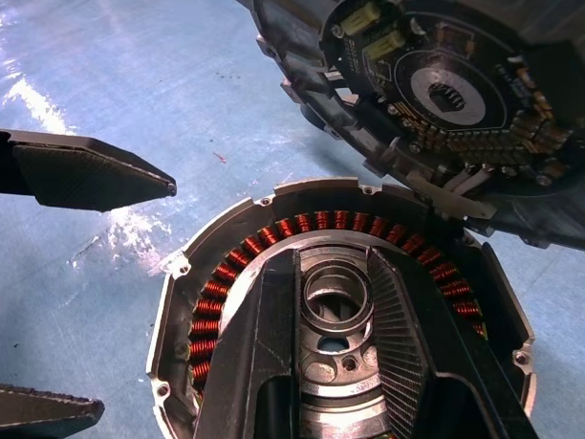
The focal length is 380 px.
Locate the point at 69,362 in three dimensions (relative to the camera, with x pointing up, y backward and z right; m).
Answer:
(-0.050, -0.131, -0.079)

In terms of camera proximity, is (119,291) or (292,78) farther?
(119,291)

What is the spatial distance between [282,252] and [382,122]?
43mm

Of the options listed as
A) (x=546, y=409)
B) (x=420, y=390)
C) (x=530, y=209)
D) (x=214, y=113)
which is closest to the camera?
(x=420, y=390)

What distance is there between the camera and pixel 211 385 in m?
0.06

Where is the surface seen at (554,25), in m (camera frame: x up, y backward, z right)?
(0.023, -0.045, 0.031)

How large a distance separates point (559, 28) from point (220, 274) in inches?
3.87

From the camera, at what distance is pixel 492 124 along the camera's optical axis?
73 mm

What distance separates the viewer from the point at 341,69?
0.09m

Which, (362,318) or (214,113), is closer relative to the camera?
(362,318)

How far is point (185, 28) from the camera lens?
30.1cm

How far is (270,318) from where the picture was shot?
0.07 meters

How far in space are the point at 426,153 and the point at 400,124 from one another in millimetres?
11

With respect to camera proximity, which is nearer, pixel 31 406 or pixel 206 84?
pixel 31 406

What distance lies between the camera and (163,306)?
10.1cm

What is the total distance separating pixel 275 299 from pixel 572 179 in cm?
6.0

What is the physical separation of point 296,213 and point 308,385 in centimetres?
5.8

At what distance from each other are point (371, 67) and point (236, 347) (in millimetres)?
64

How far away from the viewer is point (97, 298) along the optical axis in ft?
0.48

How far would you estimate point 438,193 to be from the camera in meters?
0.10

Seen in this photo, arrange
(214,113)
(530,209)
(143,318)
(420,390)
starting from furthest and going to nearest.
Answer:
(214,113) → (143,318) → (530,209) → (420,390)

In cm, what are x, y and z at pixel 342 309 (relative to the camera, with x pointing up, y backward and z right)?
(-2.5, -10.3, 1.4)

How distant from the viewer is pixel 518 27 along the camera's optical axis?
0.157 ft
